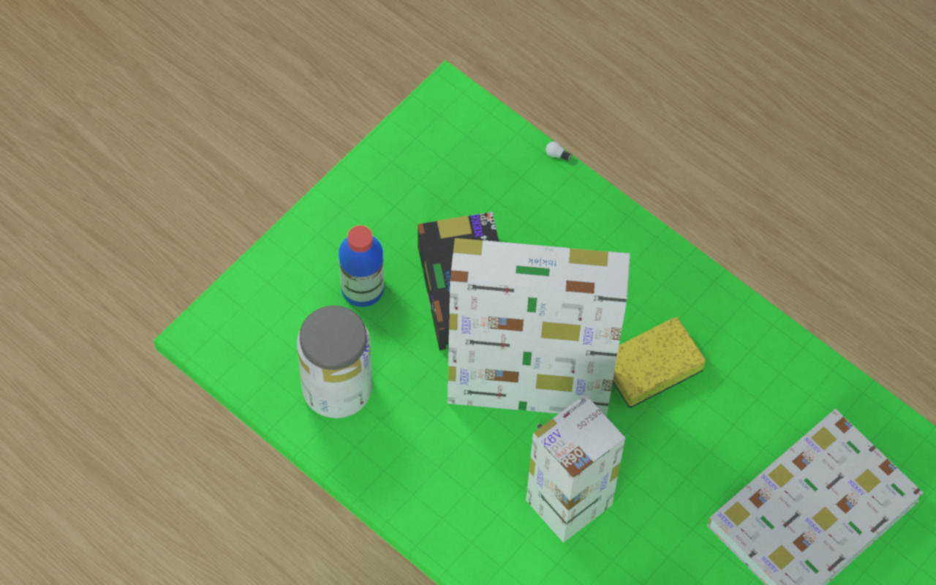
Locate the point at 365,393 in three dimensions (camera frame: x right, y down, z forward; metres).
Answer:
(-0.124, 0.121, 2.795)

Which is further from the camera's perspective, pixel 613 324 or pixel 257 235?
pixel 257 235

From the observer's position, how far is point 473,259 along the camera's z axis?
2.554 metres

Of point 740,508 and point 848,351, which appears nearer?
point 740,508

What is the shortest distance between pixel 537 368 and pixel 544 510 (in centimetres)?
16.9

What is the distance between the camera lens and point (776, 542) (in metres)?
2.728

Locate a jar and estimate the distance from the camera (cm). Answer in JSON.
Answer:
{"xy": [335, 361], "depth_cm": 269.1}

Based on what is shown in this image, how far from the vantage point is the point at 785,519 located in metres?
2.741

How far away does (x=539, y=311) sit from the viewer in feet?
8.486

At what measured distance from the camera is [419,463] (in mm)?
2795

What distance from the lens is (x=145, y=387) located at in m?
3.667

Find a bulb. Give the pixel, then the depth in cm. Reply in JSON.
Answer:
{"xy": [558, 151], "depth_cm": 297.7}

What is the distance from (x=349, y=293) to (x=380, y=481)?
0.799 feet

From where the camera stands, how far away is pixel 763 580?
2734 mm

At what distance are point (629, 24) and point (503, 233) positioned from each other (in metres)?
1.145

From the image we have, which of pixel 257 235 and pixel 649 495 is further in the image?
pixel 257 235

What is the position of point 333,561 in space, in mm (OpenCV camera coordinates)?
(-204, 409, 3541)

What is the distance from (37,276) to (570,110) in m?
0.925

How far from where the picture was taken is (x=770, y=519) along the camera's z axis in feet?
8.992
